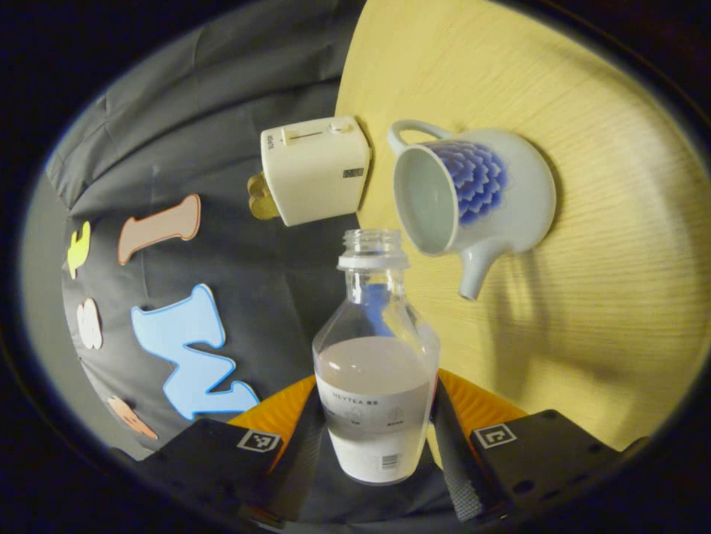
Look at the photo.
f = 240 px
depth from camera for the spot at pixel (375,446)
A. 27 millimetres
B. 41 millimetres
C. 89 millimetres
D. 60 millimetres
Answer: C
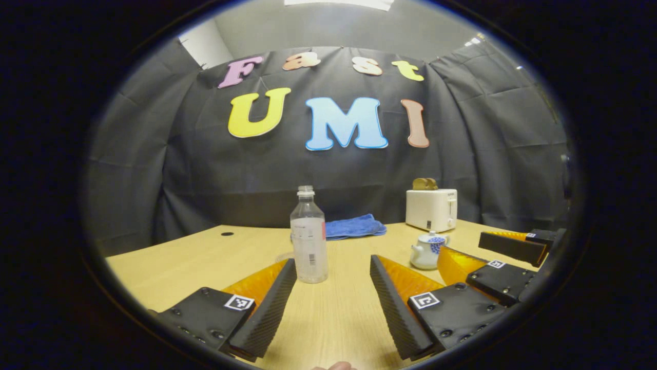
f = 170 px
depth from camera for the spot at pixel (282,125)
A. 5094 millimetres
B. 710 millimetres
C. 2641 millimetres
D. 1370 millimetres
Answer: B
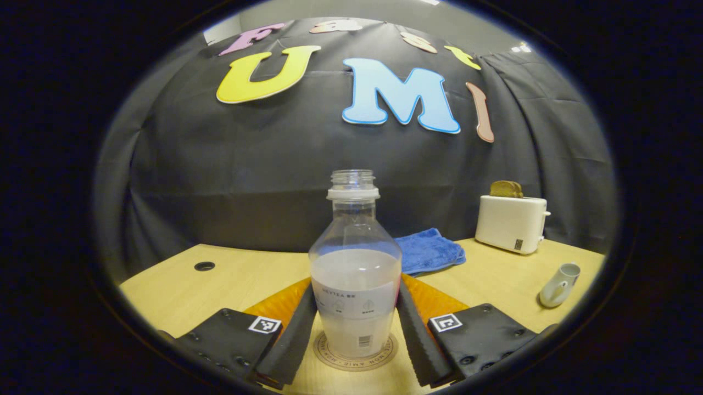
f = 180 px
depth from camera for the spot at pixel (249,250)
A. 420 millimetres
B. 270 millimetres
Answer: A
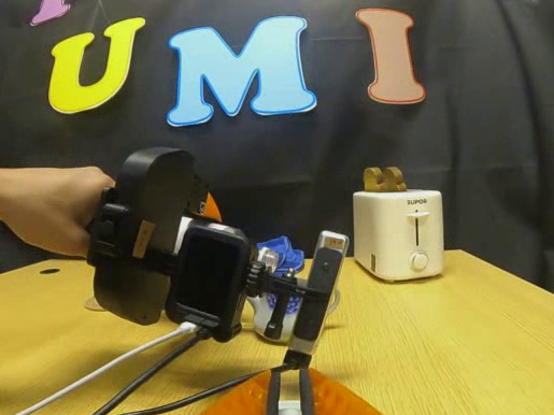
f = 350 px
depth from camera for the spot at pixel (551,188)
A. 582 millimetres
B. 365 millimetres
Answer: A
